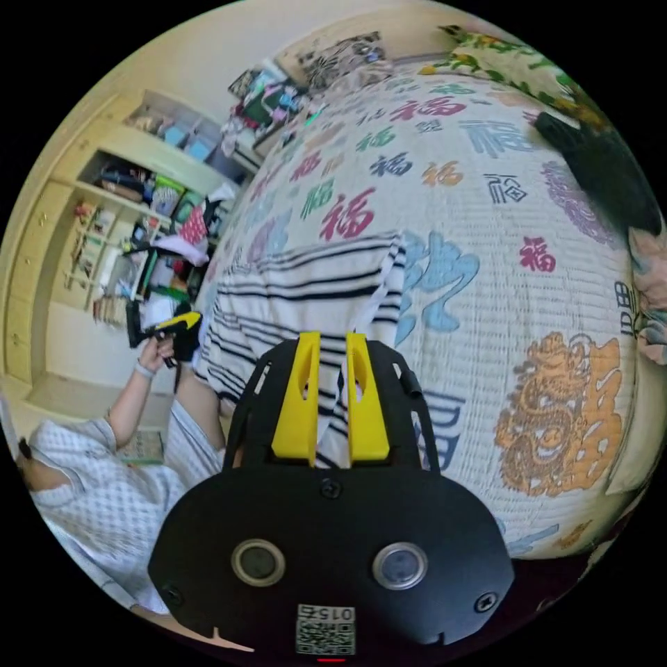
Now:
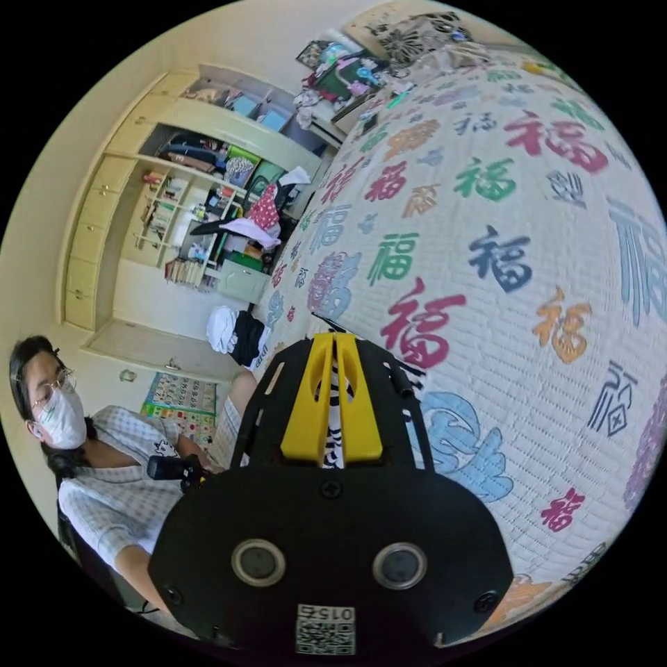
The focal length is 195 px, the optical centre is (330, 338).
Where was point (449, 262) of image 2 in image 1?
[359, 179]
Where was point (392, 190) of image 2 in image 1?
[311, 168]
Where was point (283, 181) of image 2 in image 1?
[211, 197]
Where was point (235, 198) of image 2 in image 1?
[161, 228]
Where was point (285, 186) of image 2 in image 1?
[212, 202]
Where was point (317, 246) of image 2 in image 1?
[250, 226]
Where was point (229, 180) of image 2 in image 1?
[155, 210]
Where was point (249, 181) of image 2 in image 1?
[174, 210]
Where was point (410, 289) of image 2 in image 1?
[335, 202]
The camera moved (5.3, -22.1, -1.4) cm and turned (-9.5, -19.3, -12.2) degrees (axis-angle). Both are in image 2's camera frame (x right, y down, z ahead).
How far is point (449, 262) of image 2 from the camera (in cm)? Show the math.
Match in image 1: (359, 179)
Lens distortion: too large to triangulate
Depth by eye ≈ 21.9 cm
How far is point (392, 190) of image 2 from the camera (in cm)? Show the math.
Match in image 1: (311, 168)
Lens distortion: too large to triangulate
Depth by eye ≈ 34.4 cm
